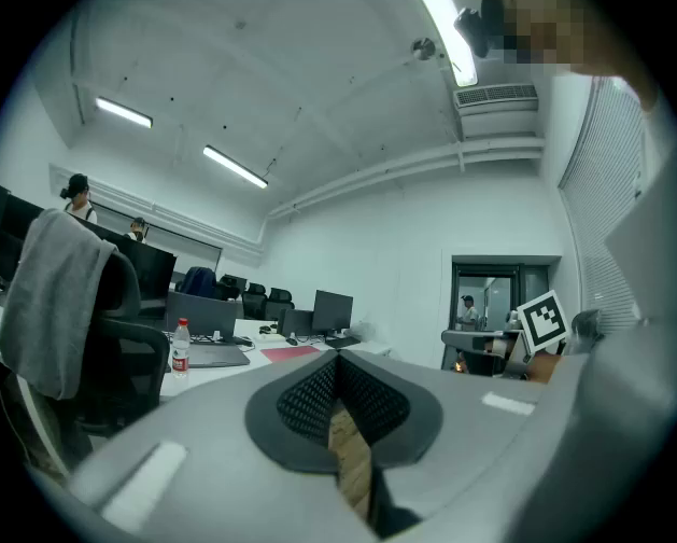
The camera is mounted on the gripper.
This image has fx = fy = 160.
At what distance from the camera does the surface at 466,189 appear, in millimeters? It's 1516 mm away.
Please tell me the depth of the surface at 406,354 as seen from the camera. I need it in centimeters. 152 cm, roughly.
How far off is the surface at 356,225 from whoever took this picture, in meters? Looks like 2.40 m.
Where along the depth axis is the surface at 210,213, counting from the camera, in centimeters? 281 cm or so.
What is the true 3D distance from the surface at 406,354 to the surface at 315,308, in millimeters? ~1068 mm
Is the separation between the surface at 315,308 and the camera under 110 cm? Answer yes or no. No.
